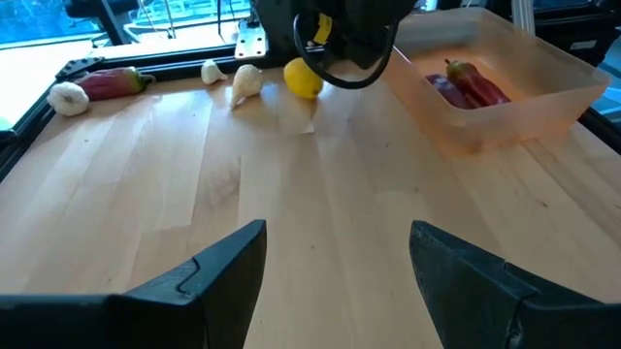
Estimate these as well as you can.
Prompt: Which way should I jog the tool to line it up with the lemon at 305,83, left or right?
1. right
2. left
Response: 2

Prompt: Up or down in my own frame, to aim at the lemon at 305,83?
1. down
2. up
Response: 2

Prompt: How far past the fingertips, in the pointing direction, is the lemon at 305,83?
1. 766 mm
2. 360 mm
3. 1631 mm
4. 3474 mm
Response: 2

